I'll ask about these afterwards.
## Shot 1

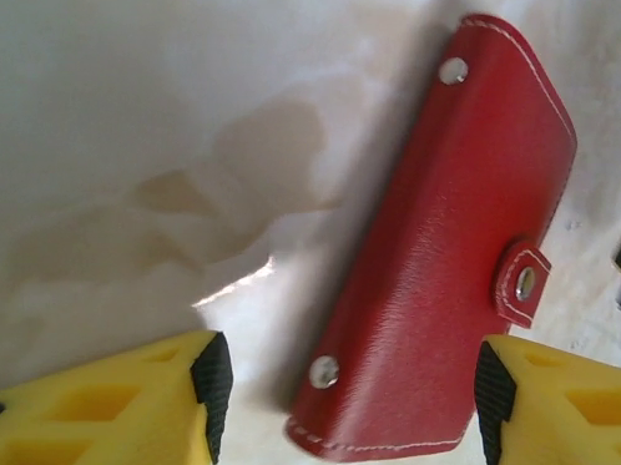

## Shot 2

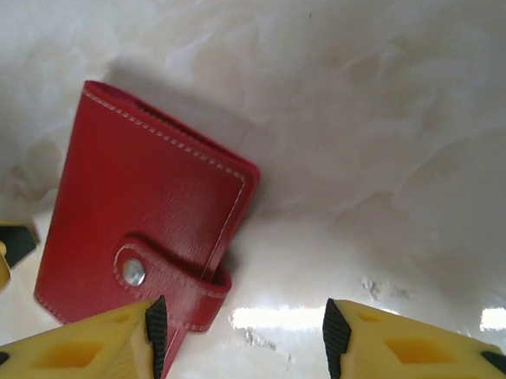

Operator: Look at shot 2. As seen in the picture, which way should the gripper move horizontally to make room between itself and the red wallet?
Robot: right
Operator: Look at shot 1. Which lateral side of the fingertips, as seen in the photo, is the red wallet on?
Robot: right
